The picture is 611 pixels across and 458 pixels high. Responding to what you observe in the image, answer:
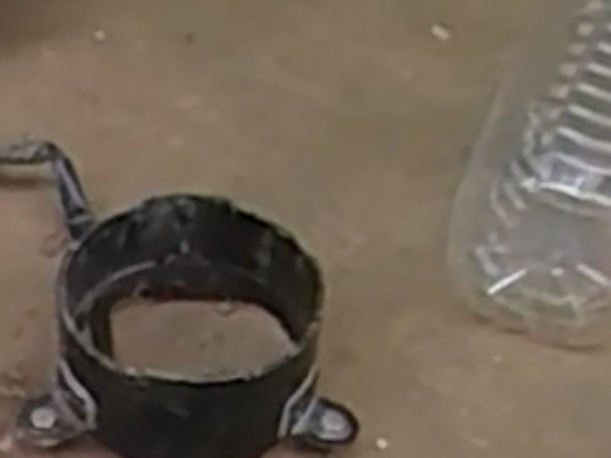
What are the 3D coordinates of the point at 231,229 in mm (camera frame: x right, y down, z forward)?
(-32, 0, 612)

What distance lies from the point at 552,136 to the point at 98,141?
271 mm

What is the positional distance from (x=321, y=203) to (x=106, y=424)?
6.79 inches

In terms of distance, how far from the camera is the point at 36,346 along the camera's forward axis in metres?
0.634

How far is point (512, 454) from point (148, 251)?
7.08 inches

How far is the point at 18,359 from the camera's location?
63.0cm

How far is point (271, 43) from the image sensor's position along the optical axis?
0.813 metres

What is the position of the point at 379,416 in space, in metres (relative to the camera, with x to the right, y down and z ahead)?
(0.031, 0.080, 0.607)

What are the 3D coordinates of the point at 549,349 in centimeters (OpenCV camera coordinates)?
(10.7, 5.4, 63.9)

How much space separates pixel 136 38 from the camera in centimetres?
81.7

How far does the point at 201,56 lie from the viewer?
2.642 ft

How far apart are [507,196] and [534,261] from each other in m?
0.032

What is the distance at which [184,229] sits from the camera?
0.623m

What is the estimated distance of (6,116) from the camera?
2.576 feet

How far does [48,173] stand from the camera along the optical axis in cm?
70.5

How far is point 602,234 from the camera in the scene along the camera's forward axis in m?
0.604
